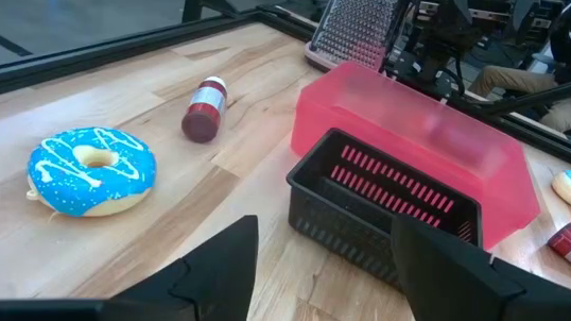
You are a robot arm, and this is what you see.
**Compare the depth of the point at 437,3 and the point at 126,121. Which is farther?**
point at 437,3

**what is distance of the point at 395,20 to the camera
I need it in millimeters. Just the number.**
567

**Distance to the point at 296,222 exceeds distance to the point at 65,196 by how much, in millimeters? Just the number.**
51

